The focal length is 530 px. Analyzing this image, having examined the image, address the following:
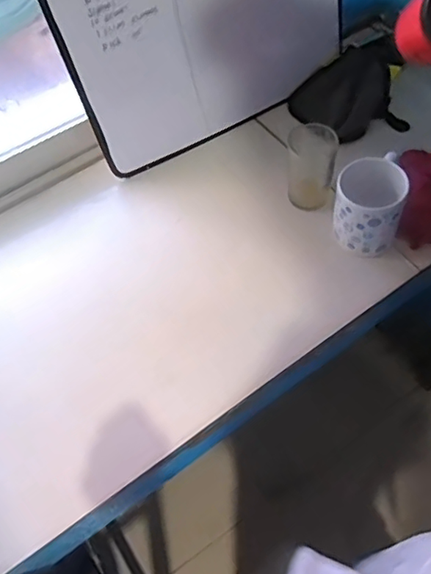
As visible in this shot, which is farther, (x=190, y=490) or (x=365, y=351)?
(x=365, y=351)

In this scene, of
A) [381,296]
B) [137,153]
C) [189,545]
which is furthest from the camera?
[189,545]

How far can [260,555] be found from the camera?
51.88 inches

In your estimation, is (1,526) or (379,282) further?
(379,282)

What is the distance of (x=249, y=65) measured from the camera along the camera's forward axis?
29.58 inches

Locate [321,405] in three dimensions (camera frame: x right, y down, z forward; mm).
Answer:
(309, 341, 1530)

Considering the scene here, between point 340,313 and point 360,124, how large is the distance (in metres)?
0.294

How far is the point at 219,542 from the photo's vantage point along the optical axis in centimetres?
130.7

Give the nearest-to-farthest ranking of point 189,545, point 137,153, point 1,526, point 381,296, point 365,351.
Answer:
1. point 1,526
2. point 381,296
3. point 137,153
4. point 189,545
5. point 365,351

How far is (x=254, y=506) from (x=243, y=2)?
3.773ft

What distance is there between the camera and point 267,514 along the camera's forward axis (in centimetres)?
136.7

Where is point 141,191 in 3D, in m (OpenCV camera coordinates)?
(-0.106, -0.139, 0.768)

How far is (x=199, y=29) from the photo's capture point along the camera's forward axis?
0.680 meters

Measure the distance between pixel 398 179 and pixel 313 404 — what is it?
3.374 feet

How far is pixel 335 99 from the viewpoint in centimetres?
79.5

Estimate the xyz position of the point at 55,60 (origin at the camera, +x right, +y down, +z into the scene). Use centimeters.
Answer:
(-19.3, -27.5, 64.8)

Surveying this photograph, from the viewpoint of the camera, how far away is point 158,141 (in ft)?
2.470

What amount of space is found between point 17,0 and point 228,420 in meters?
0.529

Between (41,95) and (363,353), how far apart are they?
1151 millimetres

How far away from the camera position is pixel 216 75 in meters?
0.738

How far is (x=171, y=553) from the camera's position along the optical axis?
131.4 centimetres

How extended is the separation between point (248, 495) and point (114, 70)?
1.092m

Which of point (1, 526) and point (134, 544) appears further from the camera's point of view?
point (134, 544)
